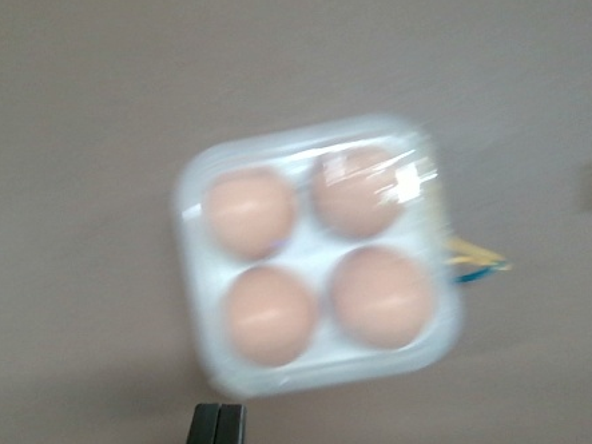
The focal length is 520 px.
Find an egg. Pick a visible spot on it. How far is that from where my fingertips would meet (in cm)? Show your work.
Where the fingertips would meet: pixel (220, 434), depth ≈ 16.4 cm
Egg: pixel (384, 298), depth ≈ 20.1 cm
Forward = object depth − fingertip depth = 20.1 − 16.4 = 3.7 cm
Right of the fingertips ≈ 6.1 cm
Down from the fingertips ≈ -3.9 cm
Distance = √(forward² + right² + down²) = √(3.7² + 6.1² + (-3.9)²) = 8.1 cm
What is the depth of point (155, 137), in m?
0.254
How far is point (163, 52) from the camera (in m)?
0.255
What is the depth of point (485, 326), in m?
0.237
